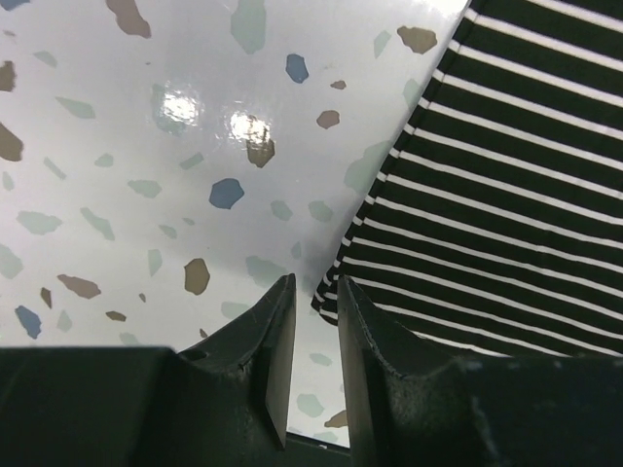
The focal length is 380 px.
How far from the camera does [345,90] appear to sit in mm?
136

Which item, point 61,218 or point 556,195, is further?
point 61,218

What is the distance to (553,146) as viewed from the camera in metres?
0.137

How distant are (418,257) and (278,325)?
0.268 feet

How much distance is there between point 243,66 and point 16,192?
118 mm

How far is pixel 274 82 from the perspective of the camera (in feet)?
0.450

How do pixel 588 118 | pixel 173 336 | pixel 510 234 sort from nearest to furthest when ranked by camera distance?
1. pixel 588 118
2. pixel 510 234
3. pixel 173 336

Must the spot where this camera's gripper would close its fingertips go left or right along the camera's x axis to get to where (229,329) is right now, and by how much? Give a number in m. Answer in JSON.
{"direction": "left", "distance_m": 0.020}

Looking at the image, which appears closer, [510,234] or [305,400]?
[510,234]

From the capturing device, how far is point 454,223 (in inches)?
6.04

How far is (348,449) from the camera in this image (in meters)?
0.224

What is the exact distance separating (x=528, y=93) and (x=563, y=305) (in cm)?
9.3

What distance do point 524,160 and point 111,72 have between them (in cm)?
15.6

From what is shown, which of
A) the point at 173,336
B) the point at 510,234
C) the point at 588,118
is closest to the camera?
the point at 588,118

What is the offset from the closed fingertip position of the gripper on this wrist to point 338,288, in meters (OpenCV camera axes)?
(0.009, 0.002, 0.008)

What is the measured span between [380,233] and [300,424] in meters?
0.130

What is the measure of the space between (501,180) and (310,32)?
0.088m

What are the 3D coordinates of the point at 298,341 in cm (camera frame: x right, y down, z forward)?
(-1.0, 5.0, 19.0)

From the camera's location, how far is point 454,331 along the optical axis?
0.582 feet

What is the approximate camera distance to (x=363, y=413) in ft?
0.274

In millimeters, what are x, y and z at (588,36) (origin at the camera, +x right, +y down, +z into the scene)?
(86, -65, 121)

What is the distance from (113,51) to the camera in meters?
0.137

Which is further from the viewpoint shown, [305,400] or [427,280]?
[305,400]

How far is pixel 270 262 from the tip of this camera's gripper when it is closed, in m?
0.031

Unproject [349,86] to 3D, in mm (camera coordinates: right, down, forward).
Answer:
(11, -54, 135)

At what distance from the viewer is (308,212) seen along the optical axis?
159 mm

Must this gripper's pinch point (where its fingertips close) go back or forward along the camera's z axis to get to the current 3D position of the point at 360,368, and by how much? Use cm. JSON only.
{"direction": "back", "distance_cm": 6.1}
